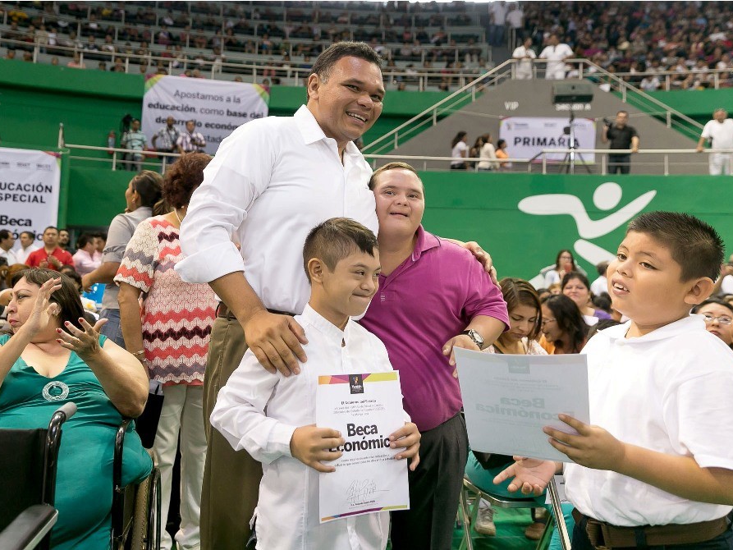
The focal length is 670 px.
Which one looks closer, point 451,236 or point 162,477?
point 162,477

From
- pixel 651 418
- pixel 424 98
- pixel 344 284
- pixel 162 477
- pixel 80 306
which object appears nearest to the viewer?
pixel 651 418

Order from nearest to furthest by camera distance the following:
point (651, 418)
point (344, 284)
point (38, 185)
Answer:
point (651, 418) → point (344, 284) → point (38, 185)

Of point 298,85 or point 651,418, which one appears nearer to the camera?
point 651,418

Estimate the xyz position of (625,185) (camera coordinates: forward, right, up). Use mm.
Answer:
(10702, 4180, 1448)

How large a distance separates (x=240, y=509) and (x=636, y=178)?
33.8 feet

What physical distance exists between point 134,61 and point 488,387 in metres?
15.7

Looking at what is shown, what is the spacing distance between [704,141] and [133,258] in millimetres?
10813

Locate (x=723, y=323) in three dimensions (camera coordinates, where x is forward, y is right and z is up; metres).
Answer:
(3.10, 1.67, -0.23)

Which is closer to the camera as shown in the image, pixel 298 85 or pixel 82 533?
pixel 82 533

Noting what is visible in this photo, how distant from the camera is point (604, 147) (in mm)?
11602

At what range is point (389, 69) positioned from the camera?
16.1 m

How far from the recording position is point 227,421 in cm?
165

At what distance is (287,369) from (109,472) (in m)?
1.06

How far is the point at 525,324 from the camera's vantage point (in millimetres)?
3501

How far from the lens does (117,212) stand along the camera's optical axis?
1177cm

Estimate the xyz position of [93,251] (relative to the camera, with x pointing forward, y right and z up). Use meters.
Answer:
(7.39, -2.96, 0.25)

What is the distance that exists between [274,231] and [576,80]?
11.7 meters

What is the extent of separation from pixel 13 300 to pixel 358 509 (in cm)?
165

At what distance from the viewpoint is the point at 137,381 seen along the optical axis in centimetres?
240

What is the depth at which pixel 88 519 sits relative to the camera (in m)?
2.24

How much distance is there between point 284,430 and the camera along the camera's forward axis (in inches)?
62.9

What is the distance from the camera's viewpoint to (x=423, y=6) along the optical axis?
61.5ft
